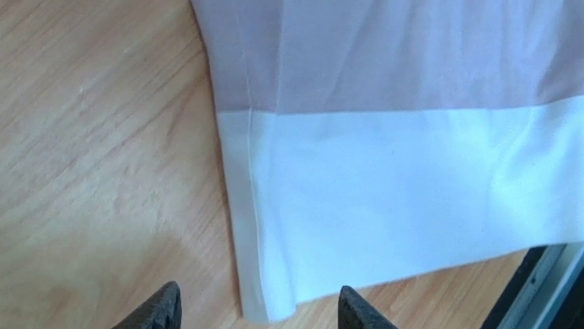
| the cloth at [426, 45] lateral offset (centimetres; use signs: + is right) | +7.1 |
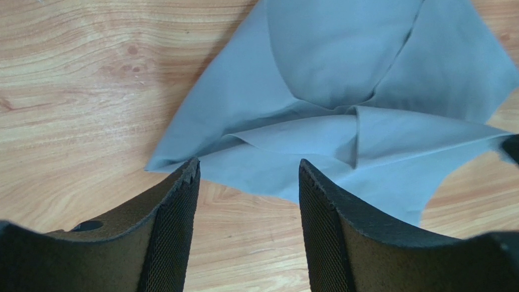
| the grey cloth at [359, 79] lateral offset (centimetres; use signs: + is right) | +7.8 |
